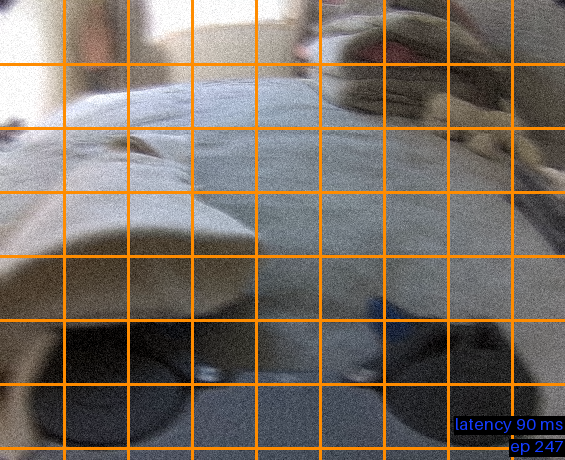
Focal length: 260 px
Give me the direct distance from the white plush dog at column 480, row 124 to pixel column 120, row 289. Close to 64.3 cm.
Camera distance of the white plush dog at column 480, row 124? 41.5 cm or so.
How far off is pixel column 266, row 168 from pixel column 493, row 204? 29.7 cm
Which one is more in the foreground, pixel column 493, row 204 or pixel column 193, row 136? Looks like pixel column 493, row 204.
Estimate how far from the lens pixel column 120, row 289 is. It's about 7.0 cm away.
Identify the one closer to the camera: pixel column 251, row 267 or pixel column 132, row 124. That would be pixel column 251, row 267.
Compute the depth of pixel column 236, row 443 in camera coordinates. It's about 3.6 cm away.
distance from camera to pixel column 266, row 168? It's about 29.5 cm away.
